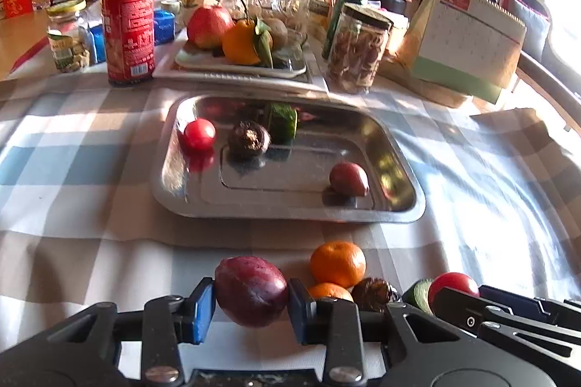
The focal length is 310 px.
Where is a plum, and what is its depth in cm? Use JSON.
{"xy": [250, 290], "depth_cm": 12.9}
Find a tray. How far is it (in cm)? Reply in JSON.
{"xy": [406, 202], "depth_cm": 27.8}
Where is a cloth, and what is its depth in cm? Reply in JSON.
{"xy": [38, 227], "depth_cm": 23.1}
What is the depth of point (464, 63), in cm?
44.1
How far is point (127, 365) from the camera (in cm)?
17.3
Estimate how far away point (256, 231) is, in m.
0.262
